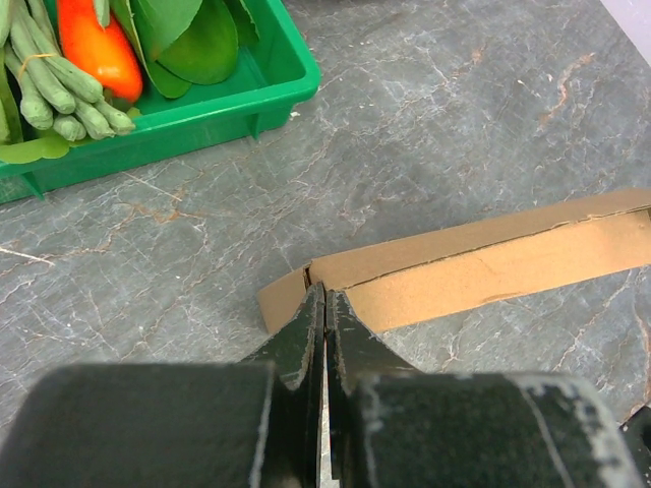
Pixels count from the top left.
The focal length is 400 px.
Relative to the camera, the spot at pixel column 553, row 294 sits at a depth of 0.352 metres.
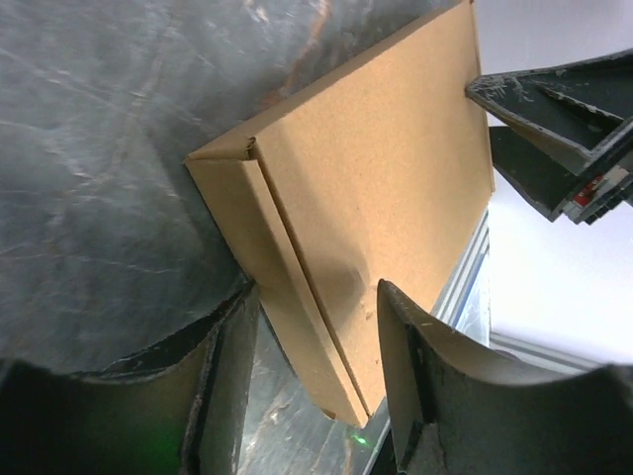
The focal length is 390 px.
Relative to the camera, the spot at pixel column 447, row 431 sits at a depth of 0.065 metres.
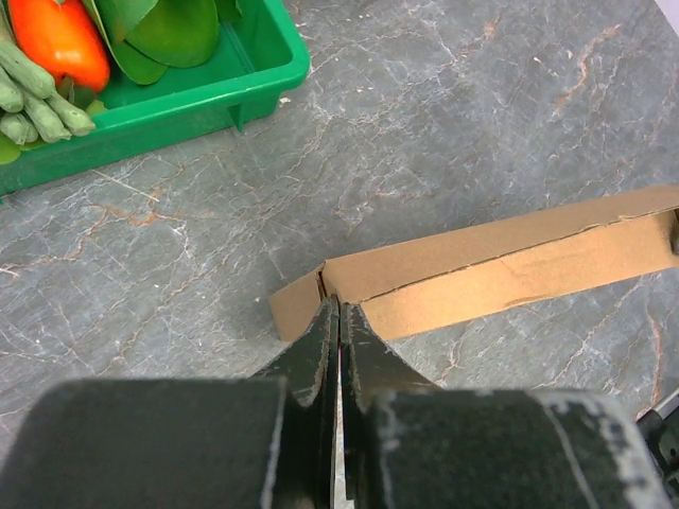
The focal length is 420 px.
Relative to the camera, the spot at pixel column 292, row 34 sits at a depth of 0.263 metres.
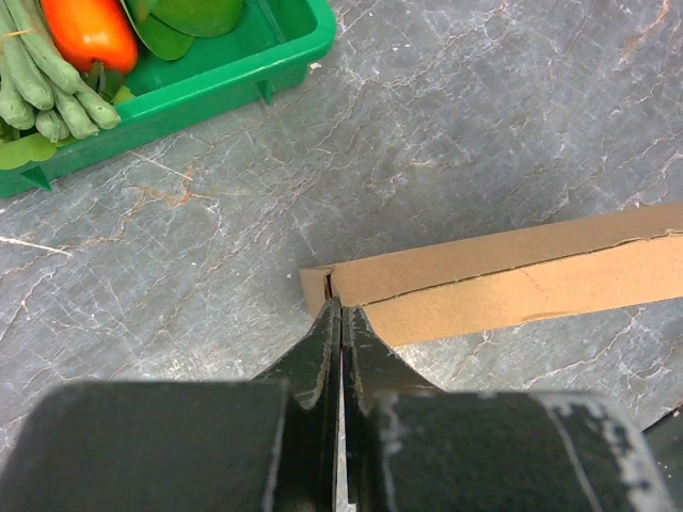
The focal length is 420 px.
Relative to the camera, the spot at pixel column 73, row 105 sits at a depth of 0.196 metres.
